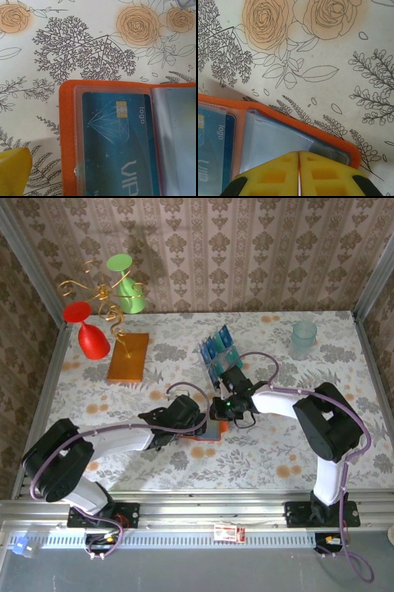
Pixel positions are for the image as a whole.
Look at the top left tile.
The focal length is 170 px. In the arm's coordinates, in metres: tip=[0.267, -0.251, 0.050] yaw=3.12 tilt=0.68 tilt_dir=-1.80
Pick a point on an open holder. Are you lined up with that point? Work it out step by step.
Open holder: at (69, 118)
Spot straight below the gripper: (112, 152)
Offset right in the image ~ -0.026 m
Offset up in the image ~ 0.020 m
Image right, in the arm's axes = (cos(yaw), sin(yaw)) = (cos(3.12), sin(3.12)) = (-1.000, 0.022)
Image up, in the arm's axes = (-sin(yaw), cos(yaw)) = (-0.022, -1.000)
Move = offset right * image right + offset up * image up = -0.026 * (-1.000, 0.022) + 0.020 * (-0.022, -1.000) = (0.026, -0.021) m
Goal = tip + move = (0.267, -0.251) + (0.026, -0.021) = (0.293, -0.272) m
Length of the move = sqrt(0.026**2 + (-0.021)**2) = 0.033 m
Lined up (within 0.02 m)? 0.033 >= 0.02, so no
